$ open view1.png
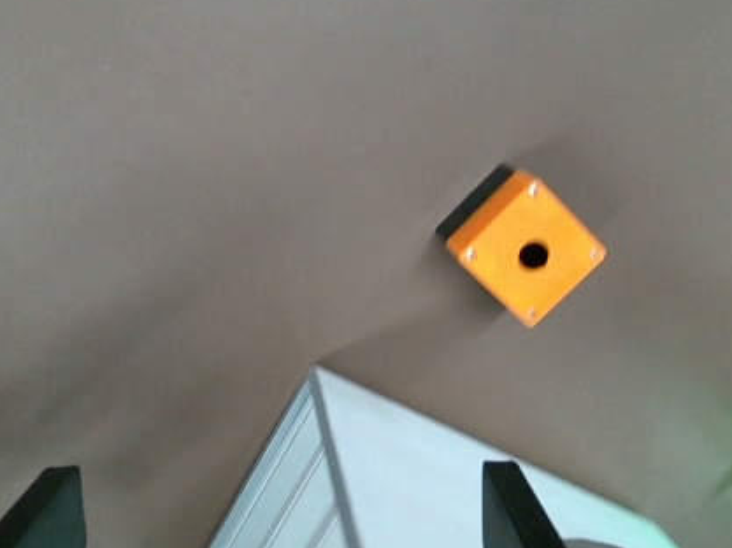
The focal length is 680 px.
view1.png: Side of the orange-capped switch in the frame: right.
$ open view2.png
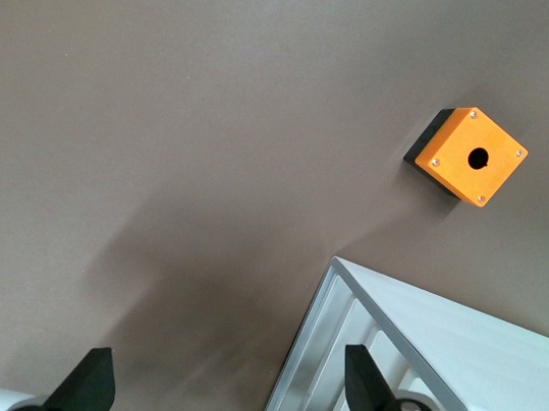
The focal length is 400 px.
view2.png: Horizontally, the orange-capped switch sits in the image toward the right.
